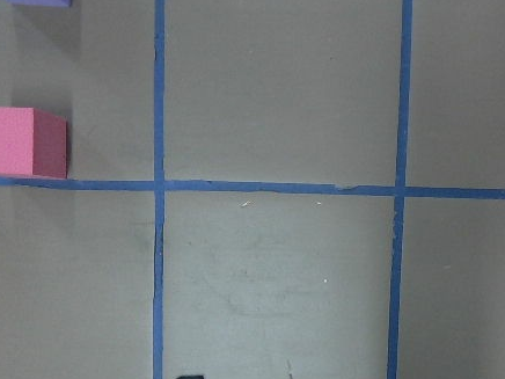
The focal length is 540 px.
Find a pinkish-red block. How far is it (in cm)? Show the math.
Location: (13, 141)
Edge pixels: (17, 108), (17, 176)
Span in the image = 176 - 108 = 68 px
True span: about 6.0 cm
Distance from the camera = focal length * true span / span in the image = 540 * 6.0 / 68 = 47.6 cm
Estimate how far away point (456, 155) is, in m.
0.529
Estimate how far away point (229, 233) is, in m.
0.542
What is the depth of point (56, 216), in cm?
54.4
